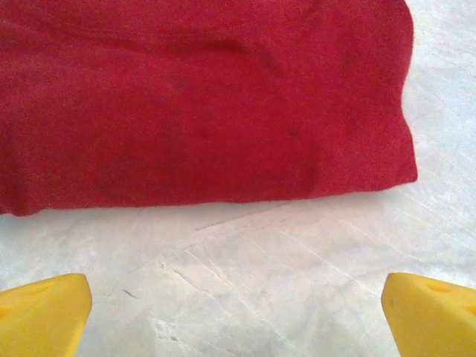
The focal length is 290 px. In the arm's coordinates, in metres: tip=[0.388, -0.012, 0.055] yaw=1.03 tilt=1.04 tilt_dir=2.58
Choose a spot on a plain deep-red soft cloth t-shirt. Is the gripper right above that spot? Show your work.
Plain deep-red soft cloth t-shirt: pixel (201, 104)
Going straight down, the gripper lands at: (233, 309)
Error right in the picture: about -0.014 m
Error up in the picture: about 0.072 m
Picture right, in the arm's axes = (cos(yaw), sin(yaw)) = (cos(1.03), sin(1.03)) = (0.515, 0.857)
Picture up, in the arm's axes = (-sin(yaw), cos(yaw)) = (-0.857, 0.515)
Move = error right * picture right + error up * picture up = -0.014 * (0.515, 0.857) + 0.072 * (-0.857, 0.515) = (-0.069, 0.025) m
Target = tip + move = (0.388, -0.012) + (-0.069, 0.025) = (0.319, 0.013) m
Length of the move = sqrt((-0.069)^2 + 0.025^2) = 0.073 m
Lined up (within 0.02 m)? 0.073 >= 0.02, so no
